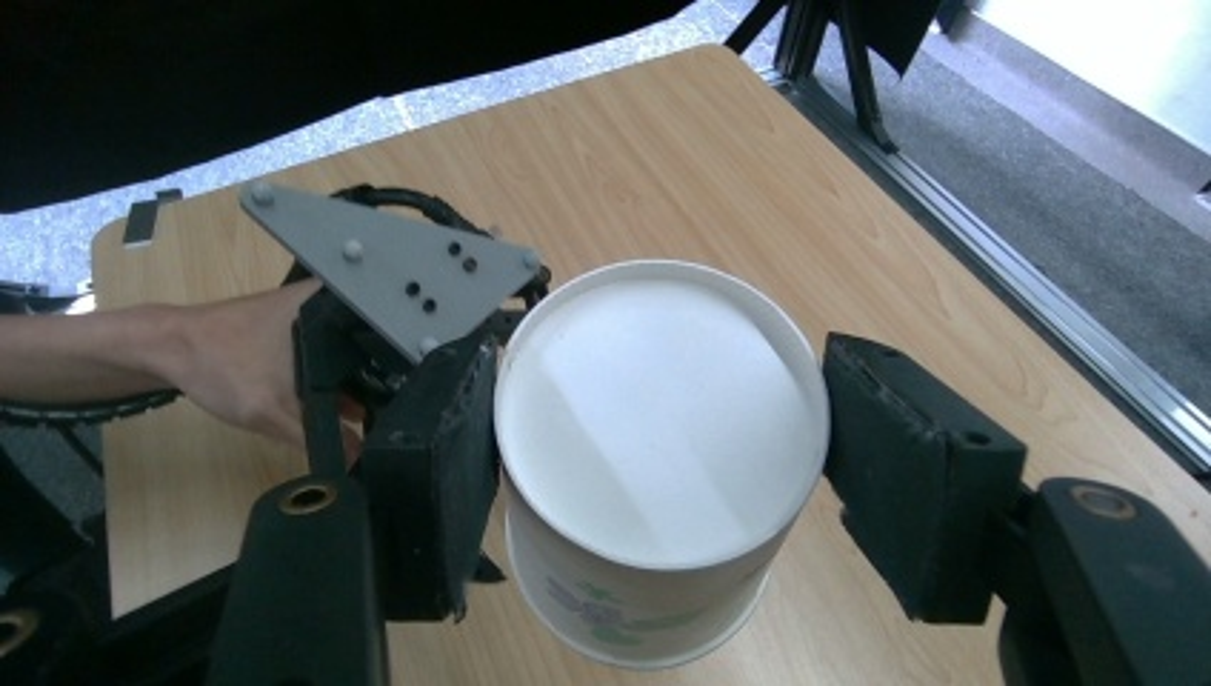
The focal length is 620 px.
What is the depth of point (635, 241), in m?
0.487
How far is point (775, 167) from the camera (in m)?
0.533
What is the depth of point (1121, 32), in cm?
140.6
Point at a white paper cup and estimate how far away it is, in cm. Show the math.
Location: (661, 398)
Edges: (507, 478), (822, 448)
Apparent span = √((822 - 507)² + (478 - 448)²) = 316 px
True span ≈ 4.5 cm
Distance = focal length × true span / apparent span = 620 × 4.5 / 316 = 8.8 cm
